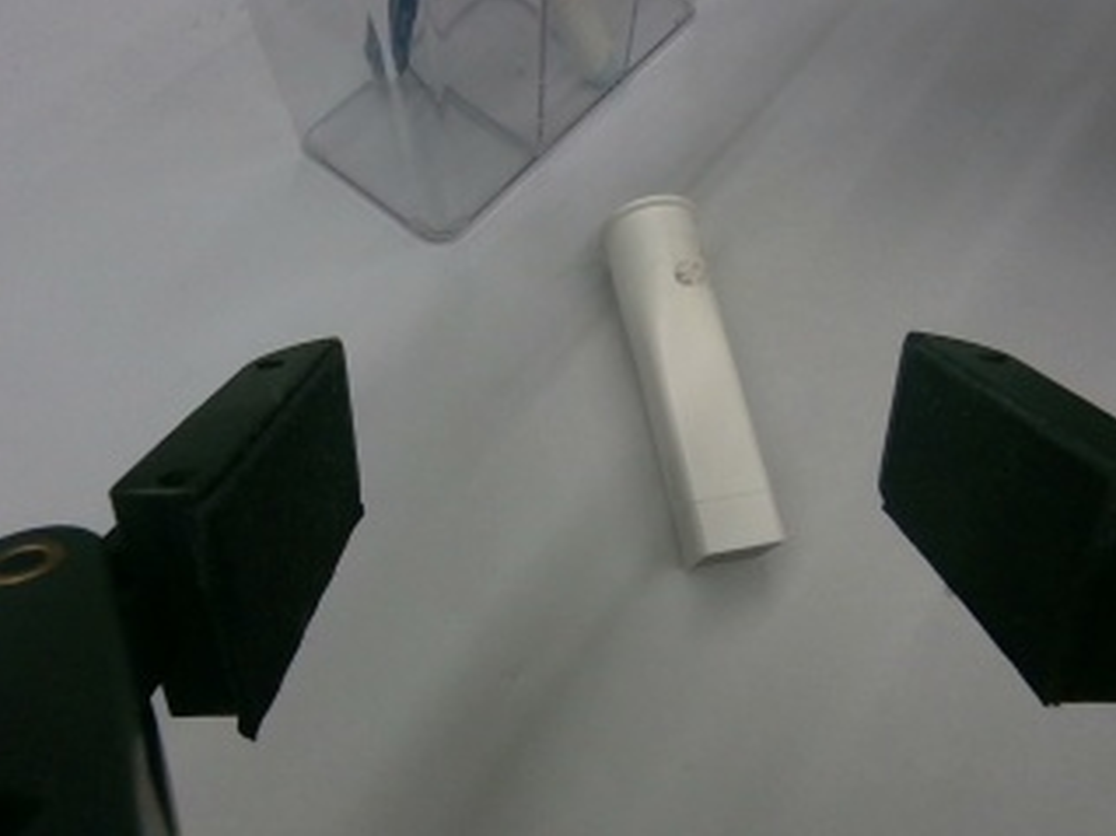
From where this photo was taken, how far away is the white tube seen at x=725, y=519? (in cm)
Approximately 16.5cm.
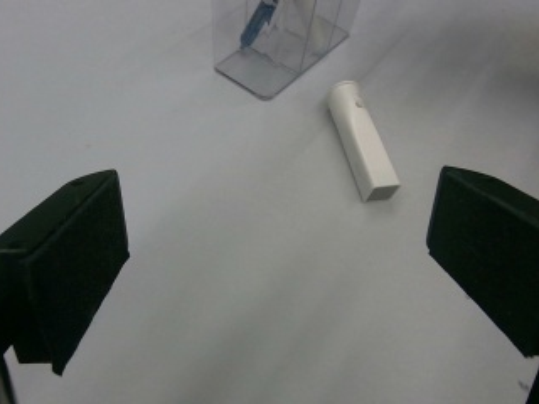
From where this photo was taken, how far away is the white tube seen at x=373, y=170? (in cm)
Approximately 22.9cm.
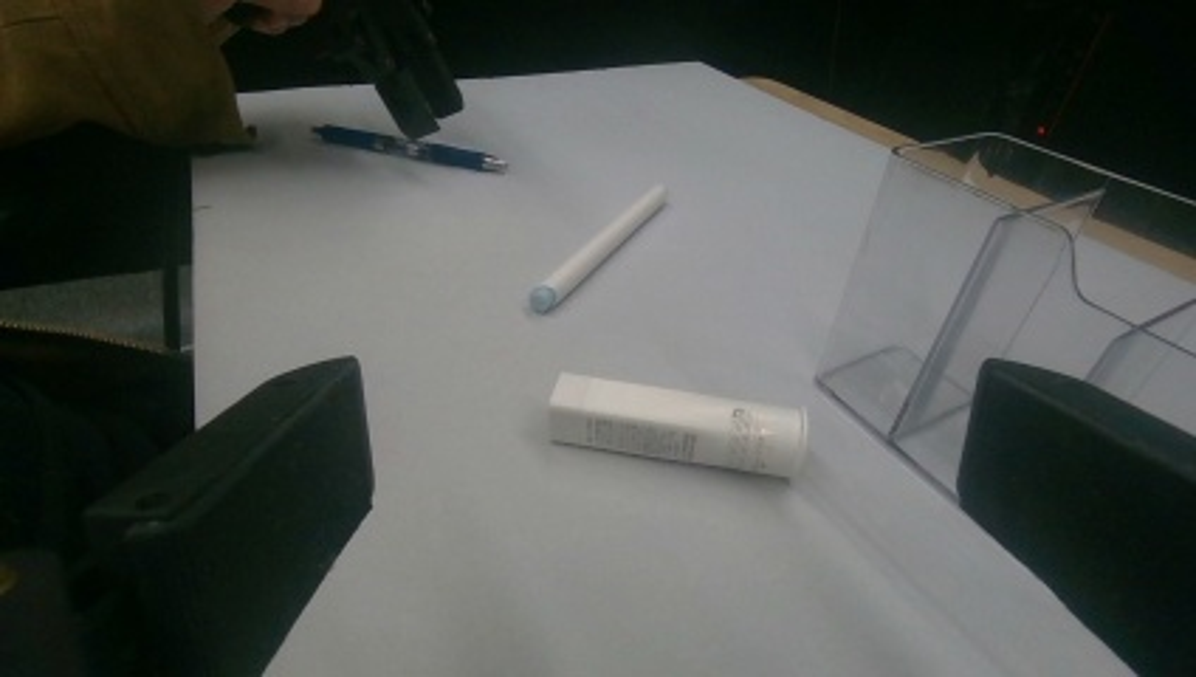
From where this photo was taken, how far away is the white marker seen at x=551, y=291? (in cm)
Approximately 28.6cm.
